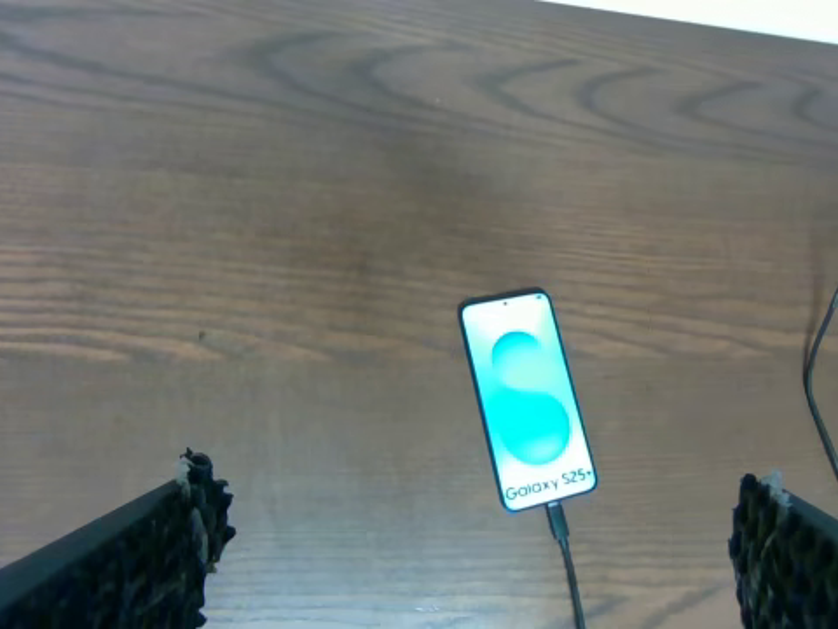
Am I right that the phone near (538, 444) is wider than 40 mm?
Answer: yes
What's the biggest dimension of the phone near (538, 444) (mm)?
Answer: 158
